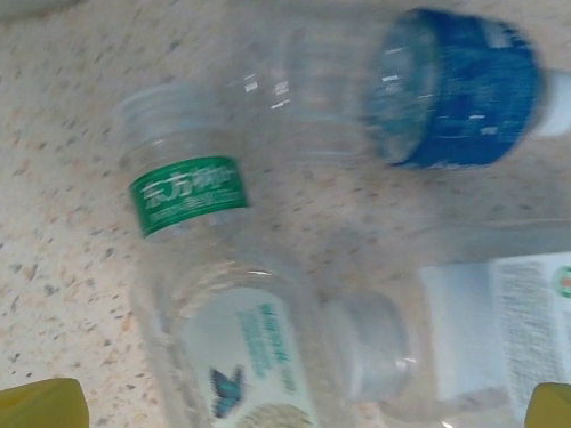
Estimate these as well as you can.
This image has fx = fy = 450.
Could you work out how far sideways the hand has to go to line up with the white-labelled bottle seen at 556,311? Roughly is fine. Reply in plain English.
=> Centering the tool tip on the white-labelled bottle seen at 556,311 calls for a sideways translation of 10 centimeters to the right.
Could you work out how far sideways the hand has to go to line up with the blue-labelled bottle seen at 448,88? Roughly is fine. Reply in plain English.
=> Centering the tool tip on the blue-labelled bottle seen at 448,88 calls for a sideways translation of 5 centimeters to the right.
Could you work out how far sideways the hand has to go to line up with the green-labelled bottle seen at 236,368? Roughly is fine. Reply in plain English.
=> Centering the tool tip on the green-labelled bottle seen at 236,368 calls for a sideways translation of 2 centimeters to the left.
If the end effector travels 5 centimeters straight along where it's pointed, does it stop short of the green-labelled bottle seen at 236,368?
=> No.
How far forward along the tool axis does the white-labelled bottle seen at 556,311 sit relative to the gripper's fingertips? Roughly is fine. Reply in plain English.
=> The axial distance from the jaws to the white-labelled bottle seen at 556,311 is 7 centimeters.
Using the camera on my hand, how far up or down is the blue-labelled bottle seen at 448,88 from where I point? Roughly is fine. Reply in plain English.
=> The gripper-frame vertical offset from the gripper line to the blue-labelled bottle seen at 448,88 comes out to 5 centimeters up.
